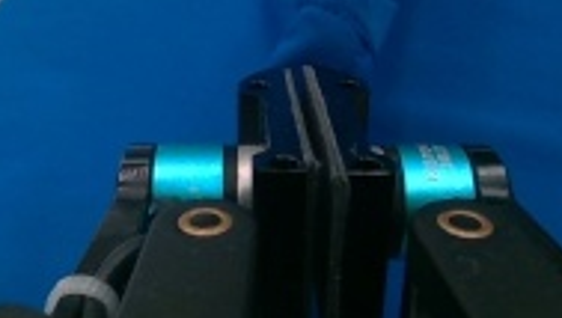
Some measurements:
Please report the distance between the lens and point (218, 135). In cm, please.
16.0 centimetres.

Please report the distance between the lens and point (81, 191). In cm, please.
15.4 centimetres.

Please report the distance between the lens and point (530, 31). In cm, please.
16.5 centimetres.

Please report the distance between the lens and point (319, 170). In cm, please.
8.9 centimetres.

